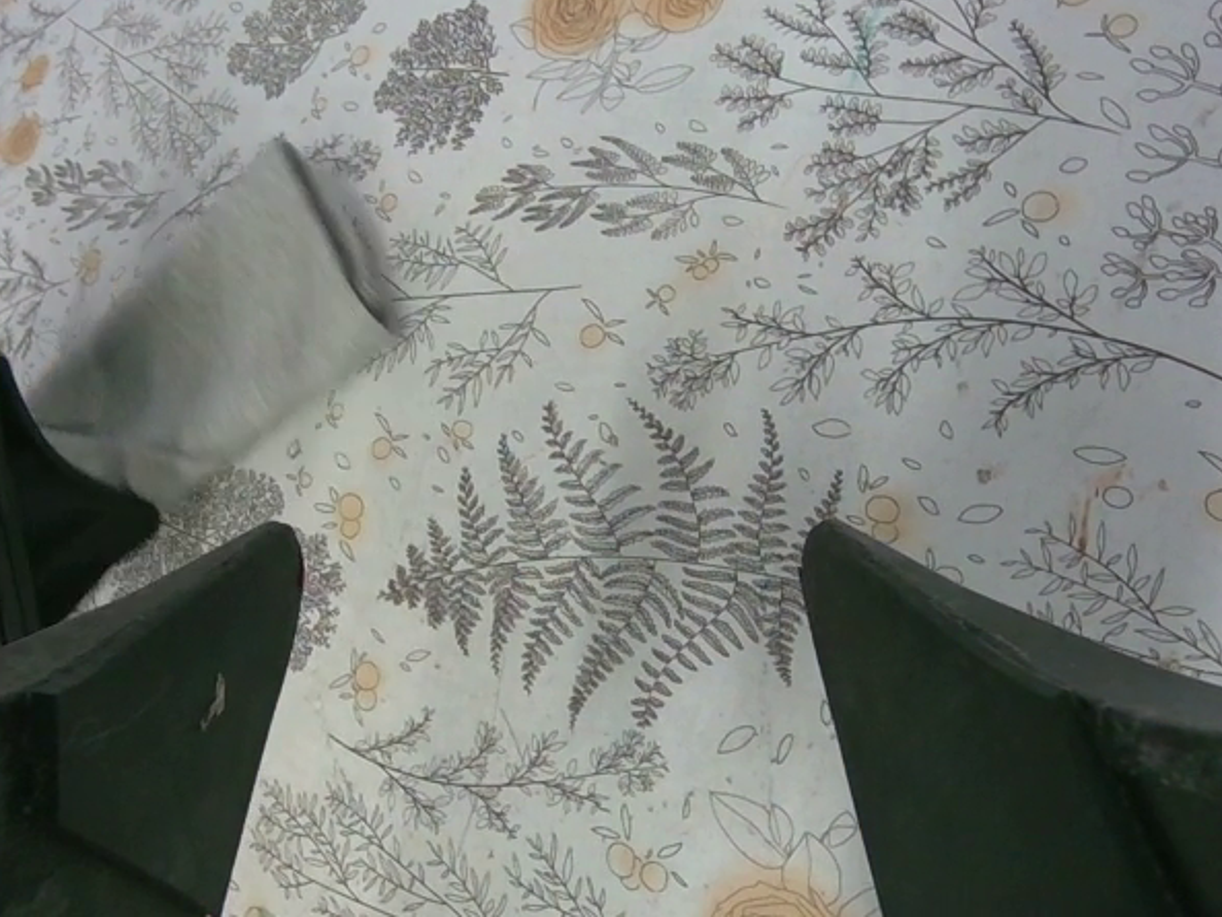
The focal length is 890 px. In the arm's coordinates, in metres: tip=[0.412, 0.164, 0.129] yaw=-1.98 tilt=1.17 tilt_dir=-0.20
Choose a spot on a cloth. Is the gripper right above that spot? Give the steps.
Cloth: pixel (901, 225)
Going straight down, the gripper lands at: (741, 590)
Offset right in the image ~ 0.054 m
Offset up in the image ~ 0.103 m
Image right, in the arm's axes = (cos(yaw), sin(yaw)) = (cos(-1.98), sin(-1.98)) = (-0.398, -0.917)
Image up, in the arm's axes = (-sin(yaw), cos(yaw)) = (0.917, -0.398)
Move = offset right * image right + offset up * image up = 0.054 * (-0.398, -0.917) + 0.103 * (0.917, -0.398) = (0.073, -0.091) m
Goal = tip + move = (0.412, 0.164) + (0.073, -0.091) = (0.485, 0.073) m
Distance to move = sqrt(0.073**2 + (-0.091)**2) = 0.117 m
Lined up (within 0.02 m)? 0.117 >= 0.02, so no
